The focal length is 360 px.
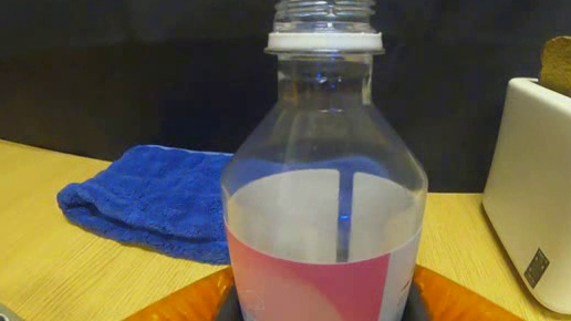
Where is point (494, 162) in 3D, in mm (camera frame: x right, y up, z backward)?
(217, -8, -321)

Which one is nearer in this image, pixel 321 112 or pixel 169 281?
pixel 321 112

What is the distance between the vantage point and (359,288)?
0.084 metres

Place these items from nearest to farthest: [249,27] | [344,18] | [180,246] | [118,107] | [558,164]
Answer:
[344,18] → [558,164] → [180,246] → [249,27] → [118,107]

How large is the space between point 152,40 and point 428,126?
329 mm

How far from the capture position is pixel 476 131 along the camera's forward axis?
0.360 metres

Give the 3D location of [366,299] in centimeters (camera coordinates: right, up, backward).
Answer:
(2.1, -4.3, -8.7)

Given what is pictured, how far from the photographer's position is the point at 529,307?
0.652ft

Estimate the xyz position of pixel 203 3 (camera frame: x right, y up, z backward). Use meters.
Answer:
(-0.090, 0.180, -0.323)

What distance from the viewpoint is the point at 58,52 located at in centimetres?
37.0

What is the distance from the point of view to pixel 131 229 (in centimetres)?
28.5

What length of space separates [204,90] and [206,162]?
0.090 m

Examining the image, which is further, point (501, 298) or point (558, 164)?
point (501, 298)

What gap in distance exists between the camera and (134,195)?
309mm

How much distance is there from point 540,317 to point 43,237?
0.435m

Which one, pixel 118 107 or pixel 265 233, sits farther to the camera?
pixel 118 107

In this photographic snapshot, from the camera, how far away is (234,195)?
0.091 meters

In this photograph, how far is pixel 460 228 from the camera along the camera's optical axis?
1.049ft

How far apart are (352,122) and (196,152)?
34.6 cm

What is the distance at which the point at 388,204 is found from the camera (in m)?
0.082

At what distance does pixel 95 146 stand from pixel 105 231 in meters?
0.200

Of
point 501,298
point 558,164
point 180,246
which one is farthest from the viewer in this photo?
point 180,246

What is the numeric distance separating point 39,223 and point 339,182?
1.181 ft
